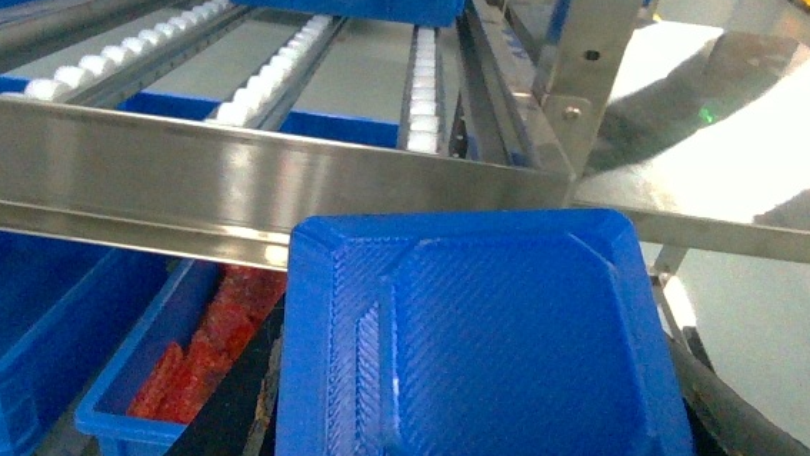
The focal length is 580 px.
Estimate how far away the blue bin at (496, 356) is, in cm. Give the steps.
Real size ≈ 4.5 cm
Opposite edges: (283, 356), (669, 356)
Size in pixels = 669 - 283 = 386 px
Distance from the camera = focal length × real size / size in pixels = 580 × 4.5 / 386 = 6.8 cm
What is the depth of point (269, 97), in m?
0.495
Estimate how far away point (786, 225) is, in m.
0.561
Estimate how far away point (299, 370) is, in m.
0.064
